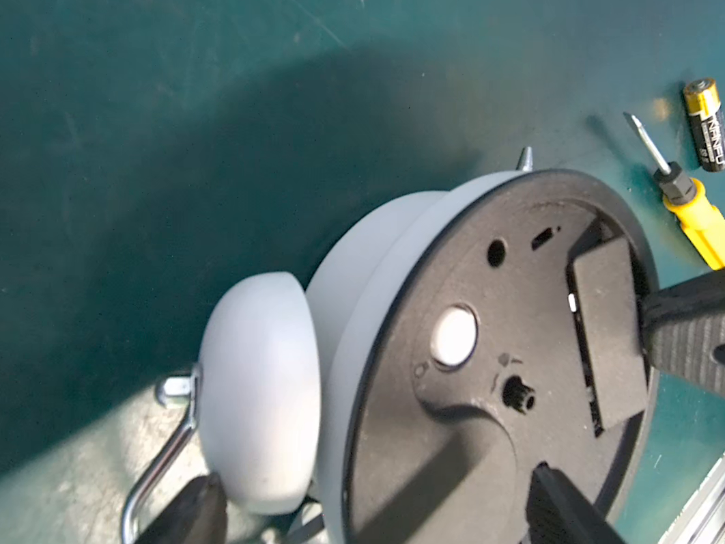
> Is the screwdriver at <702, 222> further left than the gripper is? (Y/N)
N
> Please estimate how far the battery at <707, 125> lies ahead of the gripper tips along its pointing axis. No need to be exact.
around 17 cm
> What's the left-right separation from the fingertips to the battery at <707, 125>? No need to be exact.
17 cm right
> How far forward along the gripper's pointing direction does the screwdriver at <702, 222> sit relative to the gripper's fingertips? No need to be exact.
around 15 cm
